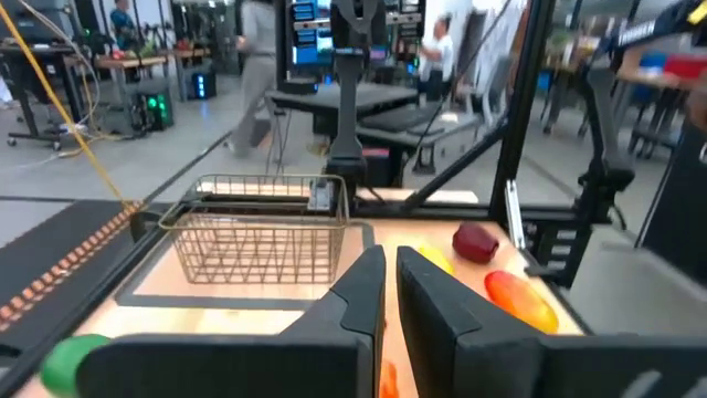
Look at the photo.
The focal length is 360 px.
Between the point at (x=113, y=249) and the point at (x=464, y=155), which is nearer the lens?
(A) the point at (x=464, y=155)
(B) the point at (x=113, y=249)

(A) the point at (x=464, y=155)

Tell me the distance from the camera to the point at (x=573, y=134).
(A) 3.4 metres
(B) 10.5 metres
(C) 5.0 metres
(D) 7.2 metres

(C) 5.0 metres

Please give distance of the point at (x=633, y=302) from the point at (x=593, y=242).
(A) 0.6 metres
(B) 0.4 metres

(A) 0.6 metres

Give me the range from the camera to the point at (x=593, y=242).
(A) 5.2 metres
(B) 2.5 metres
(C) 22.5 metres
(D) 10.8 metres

(B) 2.5 metres

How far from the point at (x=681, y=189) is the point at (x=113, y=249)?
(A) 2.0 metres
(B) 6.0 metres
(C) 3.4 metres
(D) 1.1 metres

(C) 3.4 metres

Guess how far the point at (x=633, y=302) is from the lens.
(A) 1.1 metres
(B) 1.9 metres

(B) 1.9 metres

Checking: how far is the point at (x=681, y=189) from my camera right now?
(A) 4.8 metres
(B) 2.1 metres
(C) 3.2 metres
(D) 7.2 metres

(B) 2.1 metres

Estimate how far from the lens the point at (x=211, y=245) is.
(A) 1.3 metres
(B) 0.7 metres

(B) 0.7 metres

